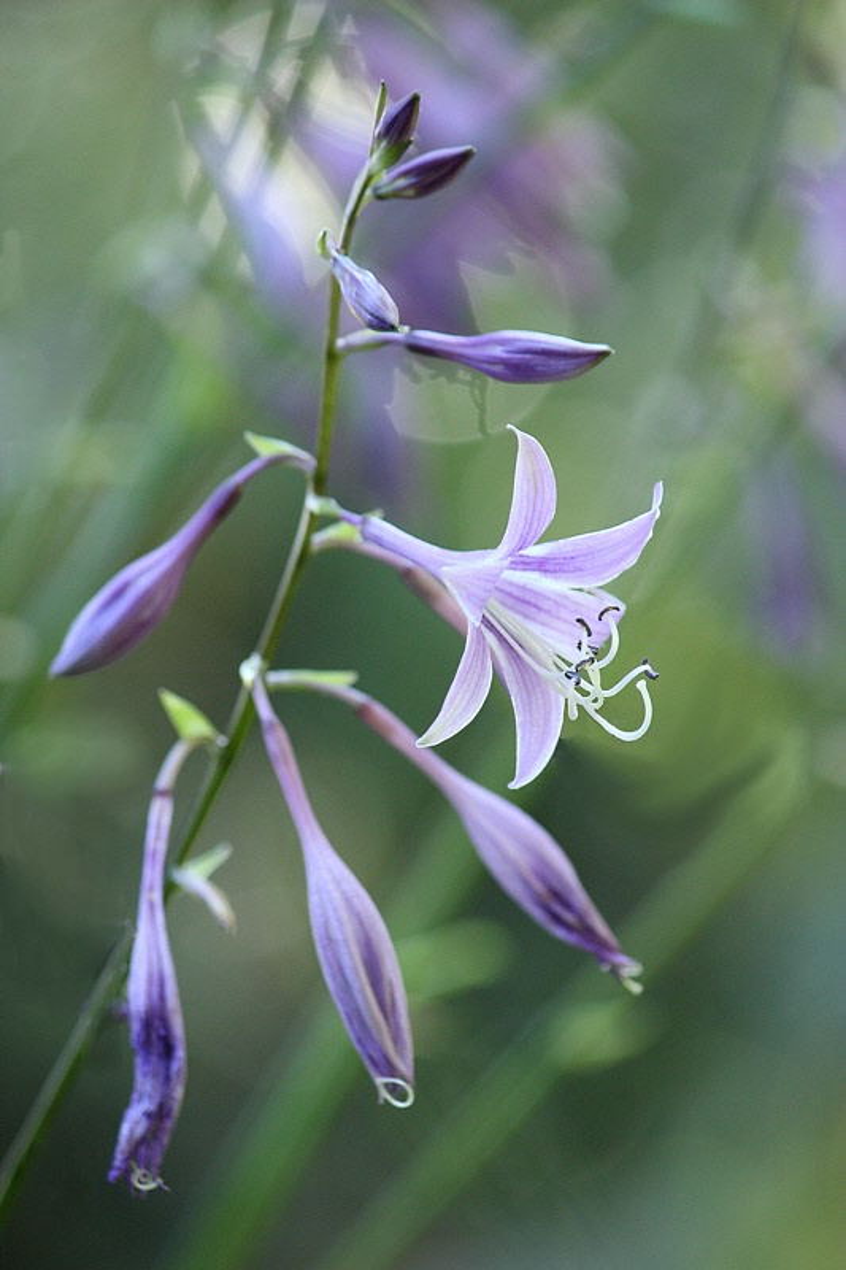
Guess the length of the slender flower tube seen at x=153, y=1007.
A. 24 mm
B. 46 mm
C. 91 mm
B
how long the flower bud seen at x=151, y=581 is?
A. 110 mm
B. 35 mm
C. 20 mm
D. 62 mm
B
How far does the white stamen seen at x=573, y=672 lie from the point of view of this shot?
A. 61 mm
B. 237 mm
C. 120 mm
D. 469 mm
B
